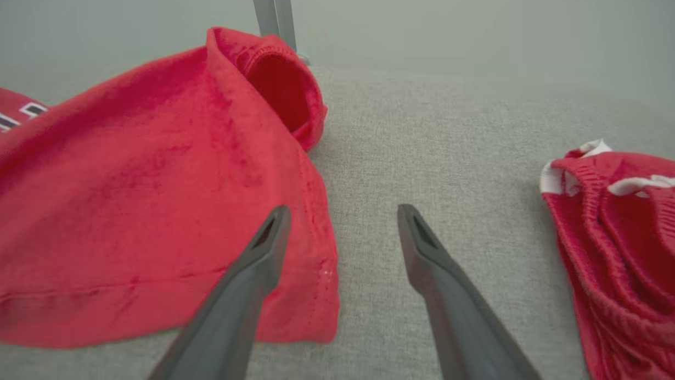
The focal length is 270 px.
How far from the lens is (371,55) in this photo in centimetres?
55.4

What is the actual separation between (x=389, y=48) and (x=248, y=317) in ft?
1.90

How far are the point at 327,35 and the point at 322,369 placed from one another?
567mm

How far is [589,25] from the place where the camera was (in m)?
0.46

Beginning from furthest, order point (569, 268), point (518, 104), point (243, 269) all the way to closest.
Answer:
point (518, 104) → point (569, 268) → point (243, 269)

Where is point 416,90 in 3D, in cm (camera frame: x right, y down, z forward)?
(7.9, -9.9, 27.2)

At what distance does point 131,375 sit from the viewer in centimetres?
11.9

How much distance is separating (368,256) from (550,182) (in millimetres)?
123

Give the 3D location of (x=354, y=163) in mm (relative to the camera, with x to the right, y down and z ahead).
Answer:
(12, -19, 198)

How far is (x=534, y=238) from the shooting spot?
0.540 feet

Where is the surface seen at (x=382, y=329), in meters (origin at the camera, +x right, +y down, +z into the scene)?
(0.022, 0.069, 0.133)

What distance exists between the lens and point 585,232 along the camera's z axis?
149mm

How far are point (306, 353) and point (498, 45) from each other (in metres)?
0.61

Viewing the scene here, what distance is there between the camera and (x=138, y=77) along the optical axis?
164 mm

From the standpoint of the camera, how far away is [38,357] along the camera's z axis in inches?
4.77

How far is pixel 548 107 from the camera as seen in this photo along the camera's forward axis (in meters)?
0.26

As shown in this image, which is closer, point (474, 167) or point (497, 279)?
point (497, 279)

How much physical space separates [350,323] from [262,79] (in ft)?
0.50

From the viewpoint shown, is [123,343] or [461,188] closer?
[123,343]

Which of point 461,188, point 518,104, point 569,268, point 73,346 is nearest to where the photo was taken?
point 73,346

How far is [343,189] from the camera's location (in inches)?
7.20

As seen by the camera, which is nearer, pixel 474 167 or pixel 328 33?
pixel 474 167

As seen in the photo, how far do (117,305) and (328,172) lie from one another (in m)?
0.14
